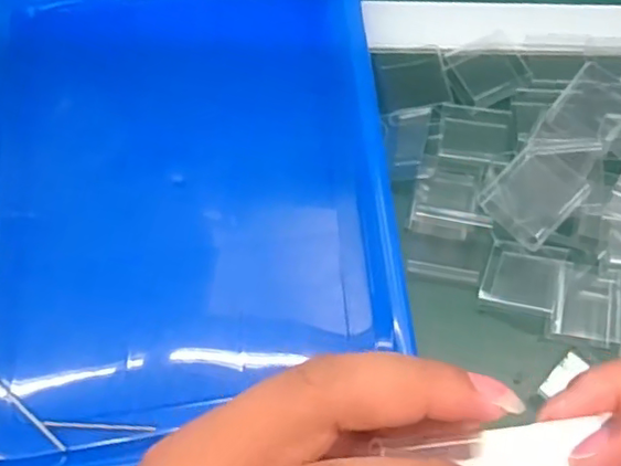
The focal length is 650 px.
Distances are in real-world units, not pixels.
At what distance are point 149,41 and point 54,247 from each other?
0.497 ft

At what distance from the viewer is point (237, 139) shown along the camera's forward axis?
430 millimetres

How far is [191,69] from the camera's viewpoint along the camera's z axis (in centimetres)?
44.8

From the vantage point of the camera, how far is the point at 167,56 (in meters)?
0.451

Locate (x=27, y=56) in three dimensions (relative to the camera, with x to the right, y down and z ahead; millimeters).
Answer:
(-175, -112, 441)

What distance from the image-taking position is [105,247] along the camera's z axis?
40.7 cm

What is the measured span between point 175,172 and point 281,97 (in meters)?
0.084

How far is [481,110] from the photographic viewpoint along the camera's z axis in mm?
407

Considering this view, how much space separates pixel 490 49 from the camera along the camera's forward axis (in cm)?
41.3

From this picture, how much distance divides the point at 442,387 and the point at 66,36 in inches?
14.86

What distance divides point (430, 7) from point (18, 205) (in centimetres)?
29.7

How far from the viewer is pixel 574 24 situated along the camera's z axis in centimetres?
43.1

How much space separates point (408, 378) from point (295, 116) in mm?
286

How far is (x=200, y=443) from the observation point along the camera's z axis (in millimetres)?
175

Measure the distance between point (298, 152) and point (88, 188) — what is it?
12.7cm

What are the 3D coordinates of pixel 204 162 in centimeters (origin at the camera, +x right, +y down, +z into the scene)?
(-6.3, -4.5, 42.4)

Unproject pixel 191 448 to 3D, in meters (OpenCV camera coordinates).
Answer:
(-0.029, 0.056, 0.175)

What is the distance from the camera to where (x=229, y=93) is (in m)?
0.442
